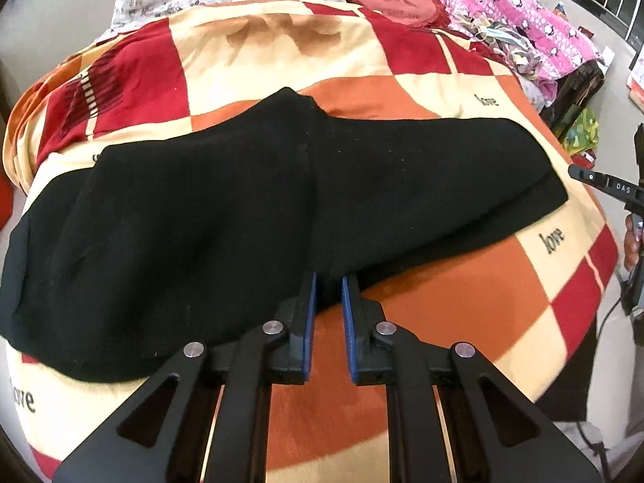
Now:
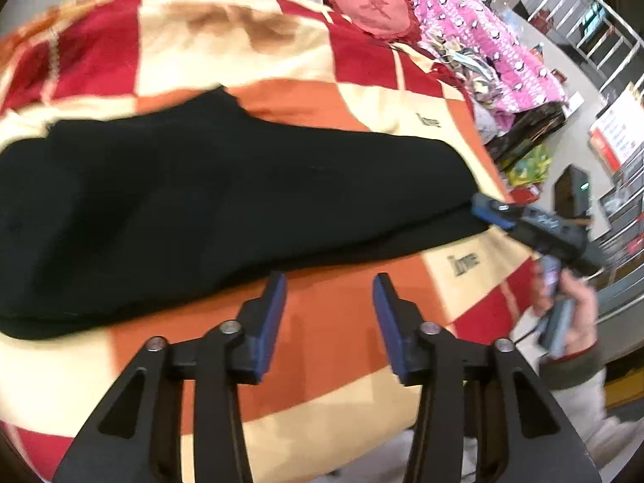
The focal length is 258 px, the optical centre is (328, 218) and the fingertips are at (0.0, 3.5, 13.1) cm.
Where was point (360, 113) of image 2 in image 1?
[425, 102]
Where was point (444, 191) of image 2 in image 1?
[521, 169]
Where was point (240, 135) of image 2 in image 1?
[324, 136]
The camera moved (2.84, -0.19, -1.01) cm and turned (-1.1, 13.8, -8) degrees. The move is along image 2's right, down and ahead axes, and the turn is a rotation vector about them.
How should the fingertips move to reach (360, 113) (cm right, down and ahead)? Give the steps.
Same point in image 1: (425, 102)
Lens distortion: too large to triangulate
Estimated depth ≈ 31.6 cm
Right of the camera ≈ 4.2 cm
Down from the camera ≈ -13.7 cm
Offset = (right, down, depth) − fingertips = (4.2, -13.7, 31.6) − (0.0, 3.5, 13.1) = (4.2, -17.2, 18.5) cm
Between the fingers? no
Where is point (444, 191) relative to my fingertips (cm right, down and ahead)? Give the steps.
Same point in image 1: (521, 169)
Lens distortion: too large to triangulate
Estimated depth ≈ 26.6 cm
Right of the camera ≈ 12.9 cm
Down from the camera ≈ -3.0 cm
Offset = (right, down, depth) − fingertips = (12.9, -3.0, 26.6) − (0.0, 3.5, 13.1) = (12.9, -6.5, 13.5) cm
Between the fingers? no
